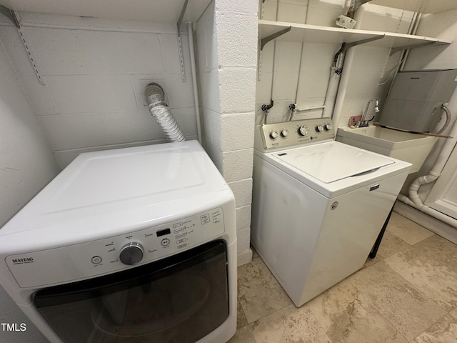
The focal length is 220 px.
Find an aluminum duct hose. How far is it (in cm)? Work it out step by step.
Location: (162, 112)
Endpoints: (148, 85), (178, 141)
Apparent span = √((178 − 148)² + (141 − 85)²) = 64 px
True span ≈ 35.7 cm
Distance from the camera = focal length × true span / apparent span = 220 × 35.7 / 64 = 122.7 cm
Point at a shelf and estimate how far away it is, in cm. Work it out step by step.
Location: (341, 36)
Endpoints: (258, 28), (450, 43)
Apparent span = √((450 − 258)² + (43 − 28)²) = 193 px
True span ≈ 128.6 cm
Distance from the camera = focal length × true span / apparent span = 220 × 128.6 / 193 = 146.6 cm
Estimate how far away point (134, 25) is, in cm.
118.9
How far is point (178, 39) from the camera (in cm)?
127.1
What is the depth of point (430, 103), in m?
1.75
